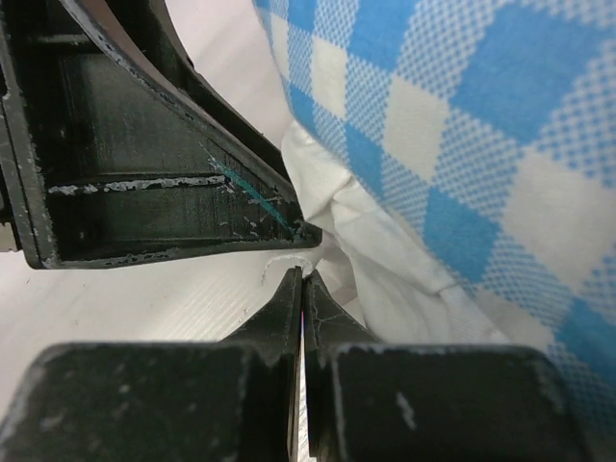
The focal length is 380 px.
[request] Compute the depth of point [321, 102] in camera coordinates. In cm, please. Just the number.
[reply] 6.4
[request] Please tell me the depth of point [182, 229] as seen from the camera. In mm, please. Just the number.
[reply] 121
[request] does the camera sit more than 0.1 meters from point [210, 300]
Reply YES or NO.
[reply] YES
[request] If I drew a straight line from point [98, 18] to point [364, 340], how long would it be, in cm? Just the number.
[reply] 10.2
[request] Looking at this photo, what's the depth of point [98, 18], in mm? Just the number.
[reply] 94
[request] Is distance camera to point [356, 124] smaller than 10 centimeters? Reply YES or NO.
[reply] YES
